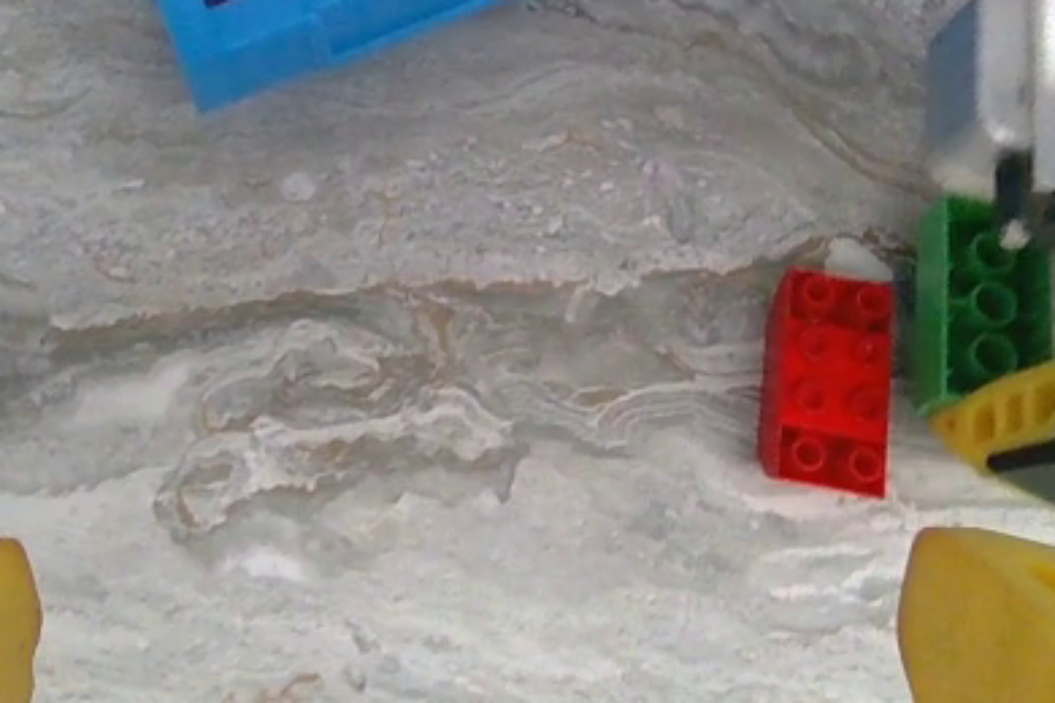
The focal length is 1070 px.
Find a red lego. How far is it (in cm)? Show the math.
Position in the image: (829, 331)
Edges: (821, 484), (834, 277)
Span in pixels = √((834 - 821)² + (484 - 277)²) = 207 px
Real span ≈ 6.0 cm
Distance from the camera = focal length × real span / span in pixels = 1070 × 6.0 / 207 = 31.0 cm
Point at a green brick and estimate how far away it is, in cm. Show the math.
Position in the image: (986, 296)
Edges: (918, 306), (1050, 306)
Span in pixels = 1050 - 918 = 132 px
Real span ≈ 3.7 cm
Distance from the camera = focal length × real span / span in pixels = 1070 × 3.7 / 132 = 30.0 cm
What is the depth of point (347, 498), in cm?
30.6
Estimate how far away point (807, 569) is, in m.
0.303
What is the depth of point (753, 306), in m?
0.333
